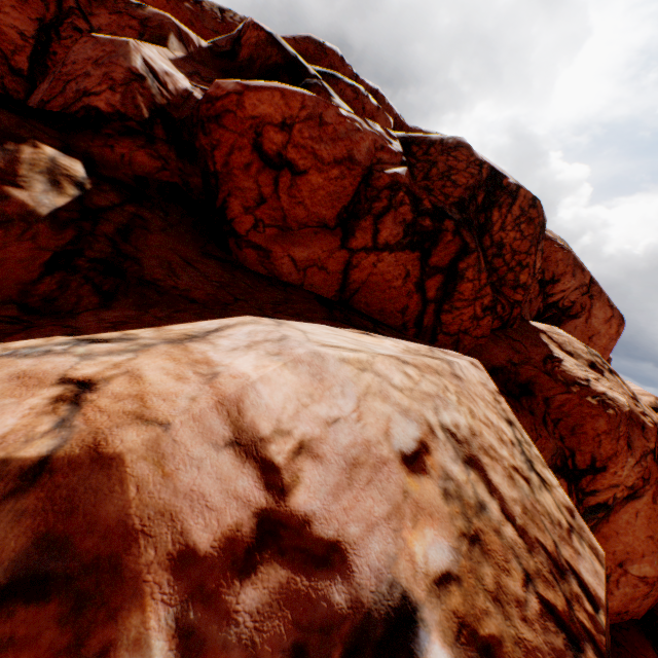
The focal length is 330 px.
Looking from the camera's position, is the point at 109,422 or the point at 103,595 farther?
the point at 109,422

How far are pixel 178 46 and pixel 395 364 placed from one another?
1862cm

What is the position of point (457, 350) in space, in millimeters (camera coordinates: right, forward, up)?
(5125, 13172, -844)

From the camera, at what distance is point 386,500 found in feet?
10.4

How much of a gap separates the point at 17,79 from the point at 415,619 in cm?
2167

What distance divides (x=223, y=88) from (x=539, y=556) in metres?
12.2

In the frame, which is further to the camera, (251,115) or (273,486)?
(251,115)

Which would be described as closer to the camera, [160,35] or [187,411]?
[187,411]

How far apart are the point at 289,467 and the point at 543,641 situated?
2621mm

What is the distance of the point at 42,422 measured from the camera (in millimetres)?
2621

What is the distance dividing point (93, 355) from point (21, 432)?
4.70 ft

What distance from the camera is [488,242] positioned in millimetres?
13609

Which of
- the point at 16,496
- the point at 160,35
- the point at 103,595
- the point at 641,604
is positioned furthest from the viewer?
the point at 641,604

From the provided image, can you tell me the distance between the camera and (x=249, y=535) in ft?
8.11

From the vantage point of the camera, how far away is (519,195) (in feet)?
44.4

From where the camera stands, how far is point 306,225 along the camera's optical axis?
10719 millimetres

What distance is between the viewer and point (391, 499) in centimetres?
322

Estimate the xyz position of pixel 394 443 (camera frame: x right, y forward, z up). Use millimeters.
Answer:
(748, 3768, -1313)

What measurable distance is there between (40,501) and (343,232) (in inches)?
386

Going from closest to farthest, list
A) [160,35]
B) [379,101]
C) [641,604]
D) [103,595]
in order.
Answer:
[103,595], [160,35], [641,604], [379,101]

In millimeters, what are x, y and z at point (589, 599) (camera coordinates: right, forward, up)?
(2845, 3592, -2958)

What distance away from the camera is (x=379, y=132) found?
1193 cm

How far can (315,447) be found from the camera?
3.28 metres
